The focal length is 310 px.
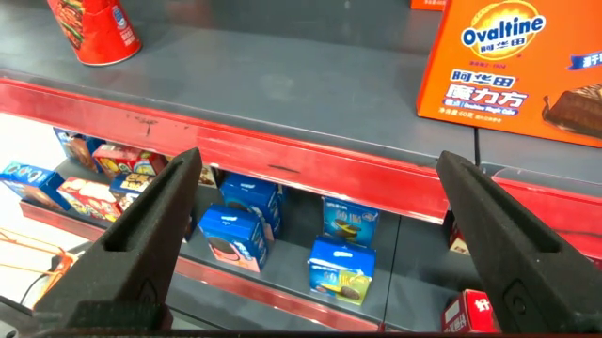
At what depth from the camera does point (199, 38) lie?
0.349m

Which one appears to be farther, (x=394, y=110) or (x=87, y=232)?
(x=87, y=232)

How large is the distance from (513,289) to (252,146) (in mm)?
206

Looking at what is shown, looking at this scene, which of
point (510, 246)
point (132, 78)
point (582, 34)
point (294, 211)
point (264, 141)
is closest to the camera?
point (510, 246)

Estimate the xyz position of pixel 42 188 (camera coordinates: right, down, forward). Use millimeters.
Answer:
(-491, 42, 595)

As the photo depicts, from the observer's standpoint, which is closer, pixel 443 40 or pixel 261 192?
pixel 443 40

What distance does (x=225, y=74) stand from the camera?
0.988 ft

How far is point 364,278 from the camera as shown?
0.461m

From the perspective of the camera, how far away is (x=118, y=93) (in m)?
0.290

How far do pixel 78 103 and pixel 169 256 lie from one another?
0.936 ft

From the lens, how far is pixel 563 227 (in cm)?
20.3

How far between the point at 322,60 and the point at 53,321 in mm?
290

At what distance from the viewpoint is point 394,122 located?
24.3 cm

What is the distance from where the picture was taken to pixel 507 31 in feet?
0.600

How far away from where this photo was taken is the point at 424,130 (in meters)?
0.235

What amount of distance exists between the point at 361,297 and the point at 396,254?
0.407 feet

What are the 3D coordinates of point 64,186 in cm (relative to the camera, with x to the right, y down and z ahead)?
(-45.2, 3.8, 59.8)

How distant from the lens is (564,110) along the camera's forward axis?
20.1cm

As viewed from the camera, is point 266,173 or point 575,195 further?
point 266,173

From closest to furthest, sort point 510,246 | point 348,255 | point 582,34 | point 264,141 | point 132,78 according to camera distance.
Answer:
point 510,246
point 582,34
point 264,141
point 132,78
point 348,255

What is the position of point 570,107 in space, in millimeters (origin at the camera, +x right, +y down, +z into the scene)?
(176, -38, 199)

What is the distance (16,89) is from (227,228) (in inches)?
12.20

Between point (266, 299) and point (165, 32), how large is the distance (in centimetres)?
47.7
